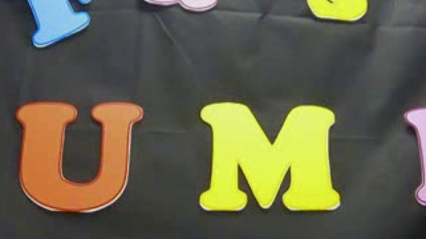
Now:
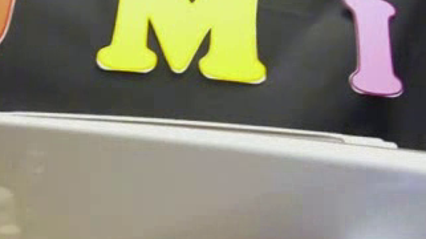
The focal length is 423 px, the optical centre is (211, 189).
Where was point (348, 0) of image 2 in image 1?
[410, 117]
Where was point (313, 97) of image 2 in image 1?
[384, 215]
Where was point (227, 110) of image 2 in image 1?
[311, 237]
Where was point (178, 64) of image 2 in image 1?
[265, 201]
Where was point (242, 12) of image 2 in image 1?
[315, 146]
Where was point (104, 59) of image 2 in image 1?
[205, 201]
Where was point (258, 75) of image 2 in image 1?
[333, 201]
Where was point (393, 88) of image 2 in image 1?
out of view
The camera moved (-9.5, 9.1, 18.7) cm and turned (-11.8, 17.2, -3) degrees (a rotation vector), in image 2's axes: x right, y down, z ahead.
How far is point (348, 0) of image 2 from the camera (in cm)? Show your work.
Match in image 1: (410, 117)
Lens distortion: too large to triangulate
Depth ≈ 85.2 cm
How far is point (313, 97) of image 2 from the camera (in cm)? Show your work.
Match in image 1: (384, 215)
Lens distortion: too large to triangulate
Depth ≈ 86.1 cm
